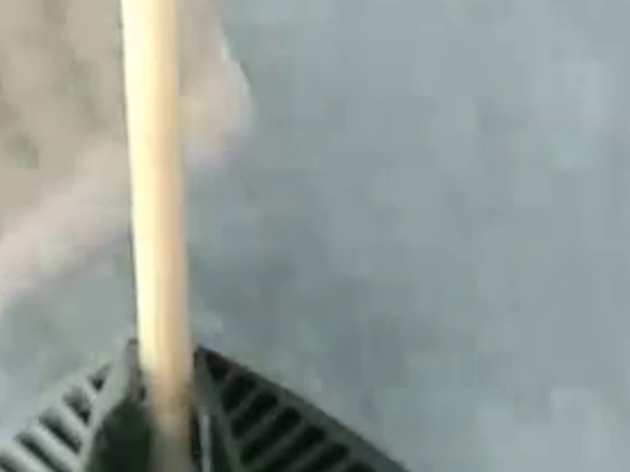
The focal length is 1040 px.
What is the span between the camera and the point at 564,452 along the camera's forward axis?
7.66 inches

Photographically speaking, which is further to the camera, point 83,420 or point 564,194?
point 564,194

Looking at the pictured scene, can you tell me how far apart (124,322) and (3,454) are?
9.0 cm

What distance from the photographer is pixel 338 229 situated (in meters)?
0.203

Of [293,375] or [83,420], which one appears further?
[293,375]

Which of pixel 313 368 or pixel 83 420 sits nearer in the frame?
pixel 83 420

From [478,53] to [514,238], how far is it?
0.041 meters

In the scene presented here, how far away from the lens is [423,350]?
19.9 cm

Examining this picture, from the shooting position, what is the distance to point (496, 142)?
0.213 metres

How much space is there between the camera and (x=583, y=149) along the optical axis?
21.5 centimetres

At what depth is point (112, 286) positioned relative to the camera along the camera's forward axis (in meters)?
0.196

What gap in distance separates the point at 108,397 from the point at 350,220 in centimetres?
9.8

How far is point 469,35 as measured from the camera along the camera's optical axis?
0.220m

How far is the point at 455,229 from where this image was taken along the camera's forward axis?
20.6cm

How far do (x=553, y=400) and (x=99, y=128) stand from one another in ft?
0.323

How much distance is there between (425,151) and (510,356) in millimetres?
43

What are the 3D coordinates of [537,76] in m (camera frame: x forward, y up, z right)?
(0.219, 0.033, 0.046)

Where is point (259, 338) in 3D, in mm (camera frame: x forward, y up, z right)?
(195, -19, -11)

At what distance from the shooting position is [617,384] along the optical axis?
0.200 m

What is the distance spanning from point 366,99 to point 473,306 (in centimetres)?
4.7

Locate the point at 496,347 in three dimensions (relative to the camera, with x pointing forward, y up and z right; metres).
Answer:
(0.200, -0.021, 0.034)
